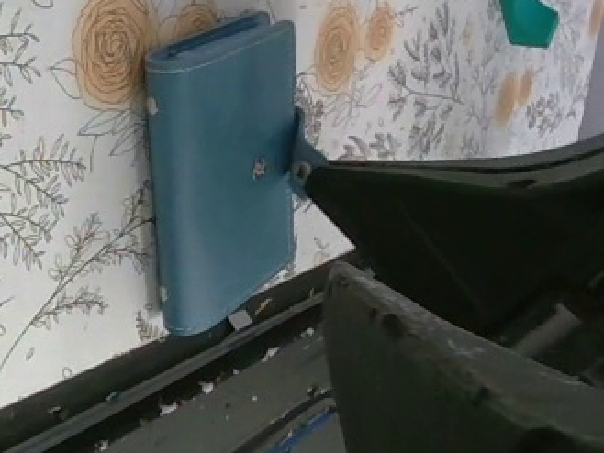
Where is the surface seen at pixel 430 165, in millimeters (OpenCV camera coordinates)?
(43, -22, 294)

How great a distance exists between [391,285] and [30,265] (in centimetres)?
13.0

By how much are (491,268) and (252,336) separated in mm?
139

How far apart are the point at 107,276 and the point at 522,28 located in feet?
1.264

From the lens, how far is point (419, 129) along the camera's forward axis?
18.71 inches

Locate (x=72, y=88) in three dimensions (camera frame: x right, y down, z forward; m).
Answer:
(-0.070, -0.042, 0.233)

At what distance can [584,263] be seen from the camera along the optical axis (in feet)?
0.830

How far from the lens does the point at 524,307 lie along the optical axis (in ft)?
0.880

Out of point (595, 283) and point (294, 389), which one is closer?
point (595, 283)

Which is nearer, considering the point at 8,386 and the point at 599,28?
the point at 8,386

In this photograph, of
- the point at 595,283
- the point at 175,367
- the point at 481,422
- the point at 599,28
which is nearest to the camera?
the point at 481,422

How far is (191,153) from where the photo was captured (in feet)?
0.871

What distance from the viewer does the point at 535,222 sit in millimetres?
264

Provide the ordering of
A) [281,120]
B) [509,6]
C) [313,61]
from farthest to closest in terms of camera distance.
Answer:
[509,6], [313,61], [281,120]

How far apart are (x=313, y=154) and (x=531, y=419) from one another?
23.8 centimetres

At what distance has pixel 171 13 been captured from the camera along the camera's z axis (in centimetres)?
26.4

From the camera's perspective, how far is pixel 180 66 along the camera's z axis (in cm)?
25.2

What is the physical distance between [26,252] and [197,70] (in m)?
0.081

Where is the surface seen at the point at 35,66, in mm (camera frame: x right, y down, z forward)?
(-77, -46, 218)

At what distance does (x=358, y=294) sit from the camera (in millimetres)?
130

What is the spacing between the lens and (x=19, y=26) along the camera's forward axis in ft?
0.686

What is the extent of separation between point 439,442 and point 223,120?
19.2 centimetres

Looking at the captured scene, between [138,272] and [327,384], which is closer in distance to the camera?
[138,272]
